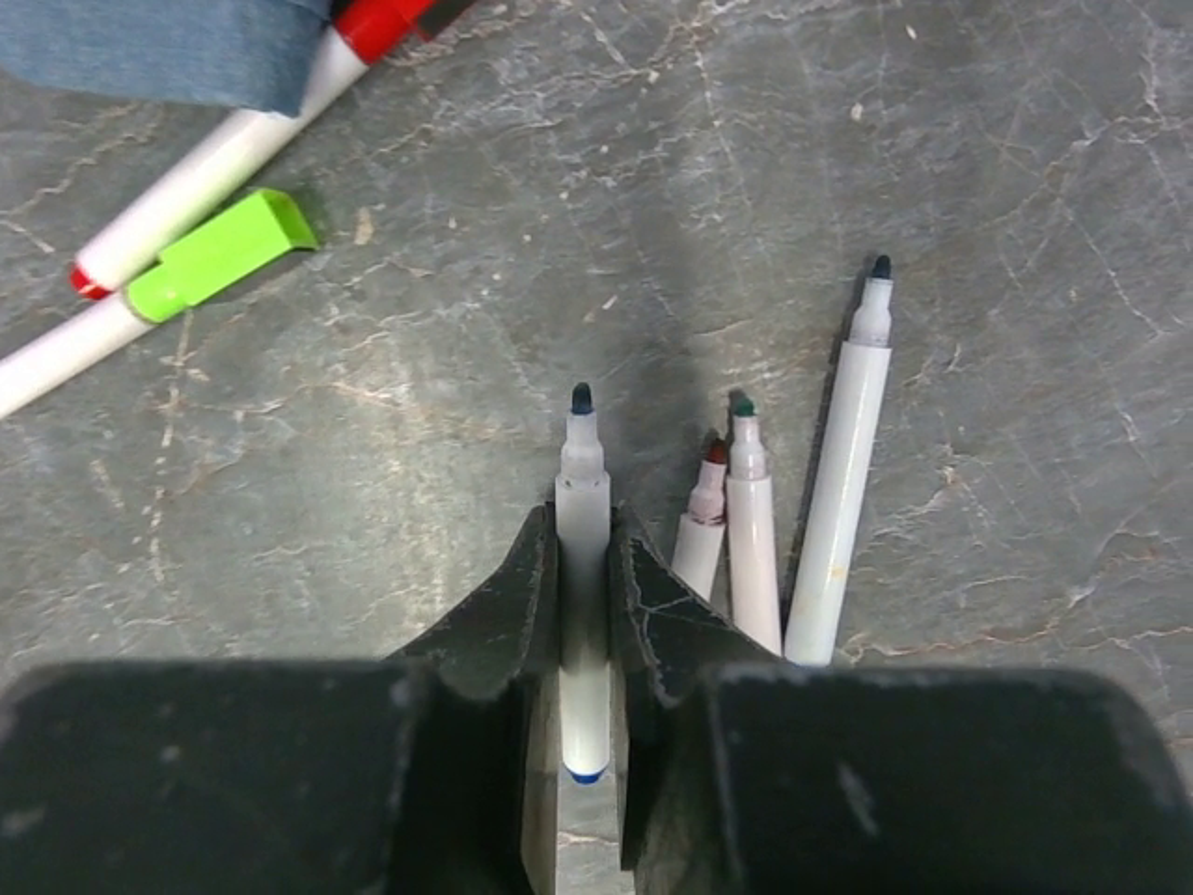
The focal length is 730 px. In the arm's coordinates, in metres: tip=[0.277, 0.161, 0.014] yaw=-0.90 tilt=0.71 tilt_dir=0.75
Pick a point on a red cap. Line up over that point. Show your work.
Red cap: at (81, 280)
Going straight down, the gripper lands at: (587, 531)
Error right in the image ≈ -0.096 m
Error up in the image ≈ 0.051 m
Image right, in the arm's axes = (cos(yaw), sin(yaw)) = (cos(-0.90), sin(-0.90)) = (0.622, -0.783)
Image up, in the arm's axes = (-sin(yaw), cos(yaw)) = (0.783, 0.622)
Move = error right × image right + error up × image up = -0.096 × (0.622, -0.783) + 0.051 × (0.783, 0.622) = (-0.020, 0.107) m
Goal = tip + move = (0.277, 0.161) + (-0.020, 0.107) = (0.257, 0.268) m
Distance to move = √((-0.020)² + 0.107²) = 0.109 m
Lined up to begin with (within 0.02 m)? 0.109 ≥ 0.02, so no
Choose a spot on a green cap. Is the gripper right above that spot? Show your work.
Green cap: at (250, 234)
Going straight down, the gripper lands at: (587, 531)
Error right in the image ≈ -0.059 m
Error up in the image ≈ 0.059 m
Image right, in the arm's axes = (cos(yaw), sin(yaw)) = (cos(-0.90), sin(-0.90)) = (0.622, -0.783)
Image up, in the arm's axes = (-sin(yaw), cos(yaw)) = (0.783, 0.622)
Move = error right × image right + error up × image up = -0.059 × (0.622, -0.783) + 0.059 × (0.783, 0.622) = (0.009, 0.083) m
Goal = tip + move = (0.277, 0.161) + (0.009, 0.083) = (0.286, 0.244) m
Distance to move = √(0.009² + 0.083²) = 0.083 m
Lined up (within 0.02 m)? 0.083 ≥ 0.02, so no
